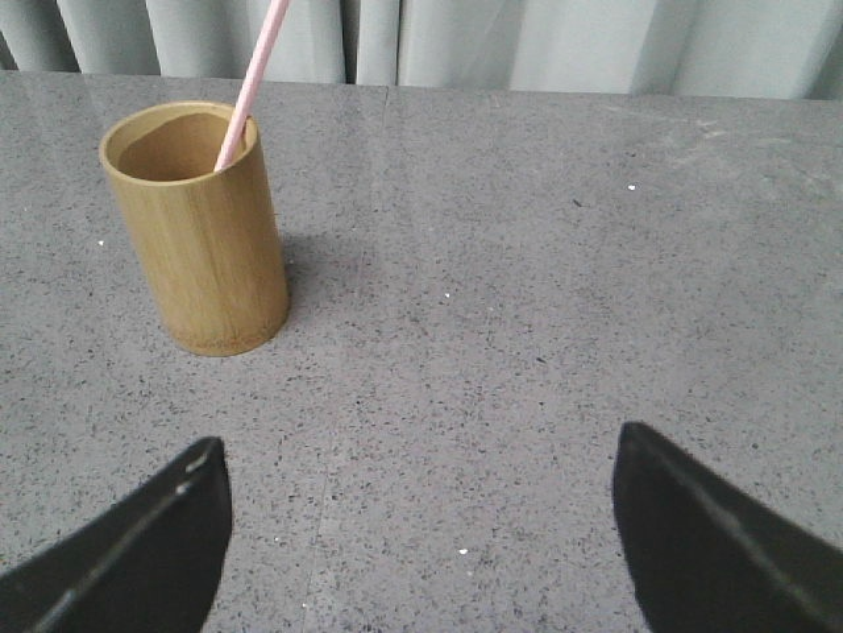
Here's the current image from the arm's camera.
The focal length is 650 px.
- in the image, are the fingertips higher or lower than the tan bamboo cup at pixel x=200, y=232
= lower
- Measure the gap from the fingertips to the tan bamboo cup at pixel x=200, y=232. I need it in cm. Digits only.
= 25.0
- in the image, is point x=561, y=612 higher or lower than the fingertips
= lower
